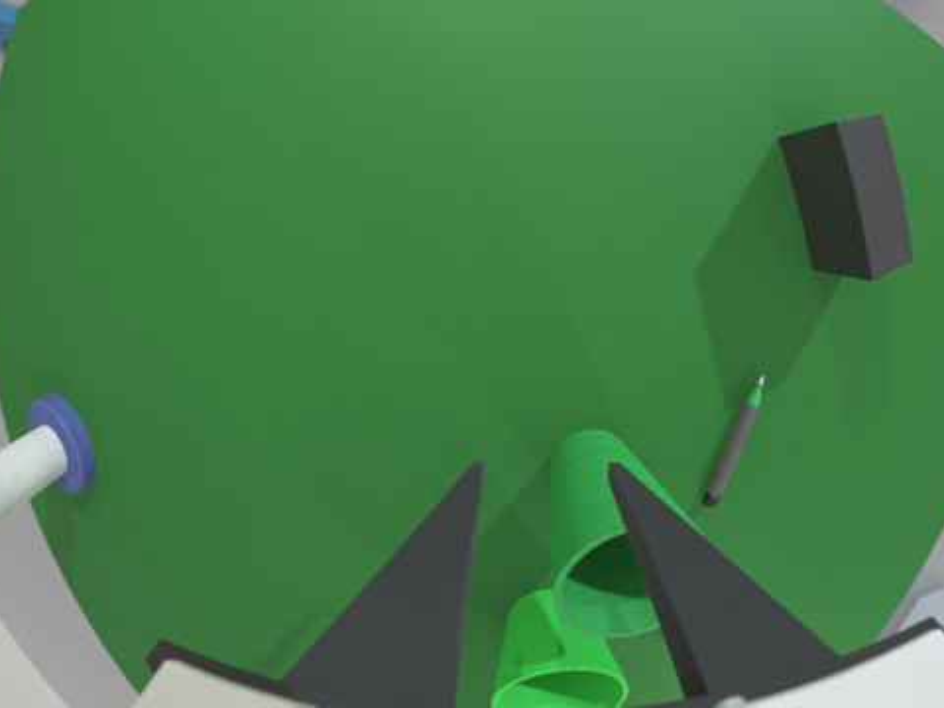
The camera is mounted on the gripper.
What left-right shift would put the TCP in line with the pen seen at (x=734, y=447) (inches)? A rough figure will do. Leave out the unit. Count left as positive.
-5
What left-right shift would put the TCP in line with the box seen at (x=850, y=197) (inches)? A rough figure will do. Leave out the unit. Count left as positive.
-6
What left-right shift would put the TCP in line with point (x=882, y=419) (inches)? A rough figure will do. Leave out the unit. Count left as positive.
-11
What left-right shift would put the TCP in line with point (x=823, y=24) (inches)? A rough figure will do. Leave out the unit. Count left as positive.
-8
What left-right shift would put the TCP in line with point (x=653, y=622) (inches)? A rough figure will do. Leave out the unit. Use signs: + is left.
-2
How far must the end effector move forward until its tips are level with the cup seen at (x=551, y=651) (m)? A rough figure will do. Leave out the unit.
0.06
